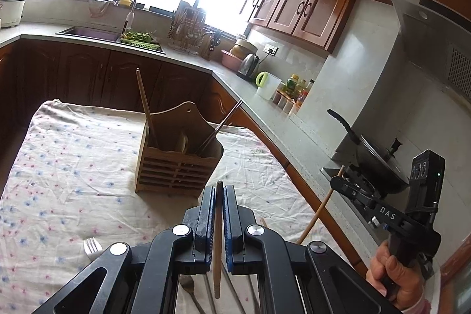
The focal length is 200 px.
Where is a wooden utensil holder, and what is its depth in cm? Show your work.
Pixel: (177, 169)
Opposite edges: (177, 194), (184, 102)
Size in the image = √((184 − 177)² + (194 − 102)²) = 92 px
Real size ≈ 18.6 cm
Depth = focal length × real size / size in the image = 200 × 18.6 / 92 = 40.4 cm
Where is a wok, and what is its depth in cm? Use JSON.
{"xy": [377, 161], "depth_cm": 56.2}
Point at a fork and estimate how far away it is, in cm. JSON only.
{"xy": [92, 248], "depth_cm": 23.5}
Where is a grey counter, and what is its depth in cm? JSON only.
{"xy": [292, 134], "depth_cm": 91.5}
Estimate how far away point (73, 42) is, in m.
0.91
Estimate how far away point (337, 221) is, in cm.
50.6
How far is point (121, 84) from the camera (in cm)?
122.4
